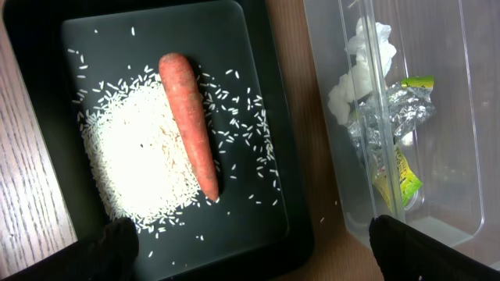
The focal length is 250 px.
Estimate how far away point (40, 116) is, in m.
0.179
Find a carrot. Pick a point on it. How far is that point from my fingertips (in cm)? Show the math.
Where the fingertips would meet: pixel (249, 231), depth ≈ 9.5 cm
Carrot: pixel (176, 70), depth ≈ 21.5 cm
Forward = object depth - fingertip depth = 21.5 - 9.5 = 12.0 cm
Right of the fingertips ≈ -6.4 cm
Down from the fingertips ≈ -9.4 cm
Total distance = sqrt(forward^2 + right^2 + down^2) = sqrt(12.0^2 + (-6.4)^2 + (-9.4)^2) = 16.5 cm
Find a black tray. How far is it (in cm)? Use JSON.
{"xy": [255, 245], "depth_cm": 26.7}
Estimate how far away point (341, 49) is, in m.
0.217
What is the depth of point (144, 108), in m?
0.231
